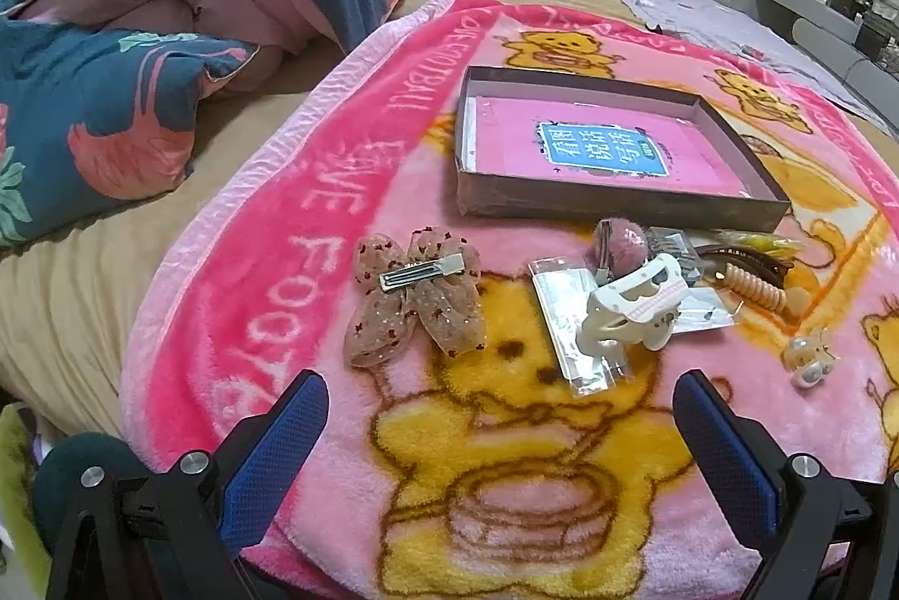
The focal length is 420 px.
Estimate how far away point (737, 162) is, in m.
0.404
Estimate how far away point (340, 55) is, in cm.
56.6
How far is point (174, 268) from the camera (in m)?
0.239
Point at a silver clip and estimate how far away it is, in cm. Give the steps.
Location: (450, 265)
Edges: (380, 284), (463, 261)
Apparent size = sqrt((463 - 380)^2 + (284 - 261)^2) = 86 px
Real size: about 4.8 cm
Depth = focal length * real size / apparent size = 420 * 4.8 / 86 = 23.4 cm
